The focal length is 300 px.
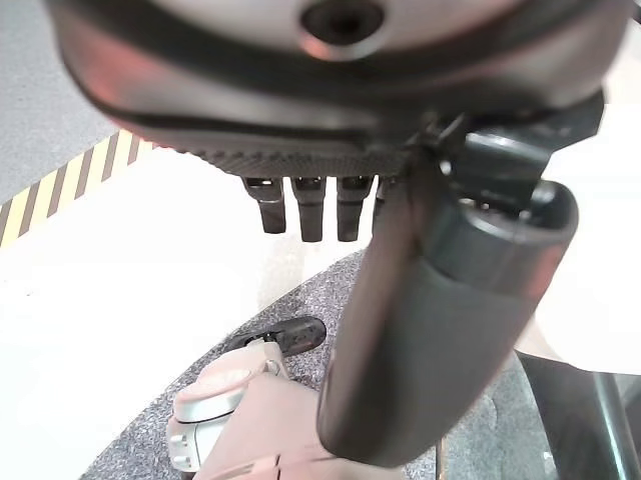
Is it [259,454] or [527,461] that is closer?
[259,454]

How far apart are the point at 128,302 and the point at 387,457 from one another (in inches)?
26.93

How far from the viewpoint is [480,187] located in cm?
6.1

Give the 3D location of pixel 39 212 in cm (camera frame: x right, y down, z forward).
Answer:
(-62.7, -8.2, 63.8)

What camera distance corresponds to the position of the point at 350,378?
88mm

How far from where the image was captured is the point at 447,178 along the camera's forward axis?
2.39 inches

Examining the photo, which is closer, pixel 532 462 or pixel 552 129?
pixel 552 129

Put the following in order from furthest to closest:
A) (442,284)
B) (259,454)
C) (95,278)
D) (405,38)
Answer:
1. (95,278)
2. (259,454)
3. (442,284)
4. (405,38)

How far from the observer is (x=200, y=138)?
0.199 ft

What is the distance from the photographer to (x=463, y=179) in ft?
0.20

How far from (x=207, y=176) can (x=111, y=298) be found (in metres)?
0.32

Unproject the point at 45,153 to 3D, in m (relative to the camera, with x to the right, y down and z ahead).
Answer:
(-0.635, -0.214, 0.658)

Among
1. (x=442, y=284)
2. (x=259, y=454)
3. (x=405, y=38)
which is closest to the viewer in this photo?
(x=405, y=38)

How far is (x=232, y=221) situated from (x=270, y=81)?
26.05 inches

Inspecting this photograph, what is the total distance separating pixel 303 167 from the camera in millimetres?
78

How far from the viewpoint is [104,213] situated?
650 mm

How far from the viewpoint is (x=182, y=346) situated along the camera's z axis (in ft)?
2.00

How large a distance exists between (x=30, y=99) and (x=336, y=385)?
3.214 ft

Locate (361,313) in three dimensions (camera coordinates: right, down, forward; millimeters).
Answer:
(7, 18, 87)

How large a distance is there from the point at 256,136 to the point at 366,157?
0.94 inches

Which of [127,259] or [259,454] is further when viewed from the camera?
[127,259]

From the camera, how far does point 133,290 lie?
0.62 metres

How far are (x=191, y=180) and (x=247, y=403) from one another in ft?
1.95
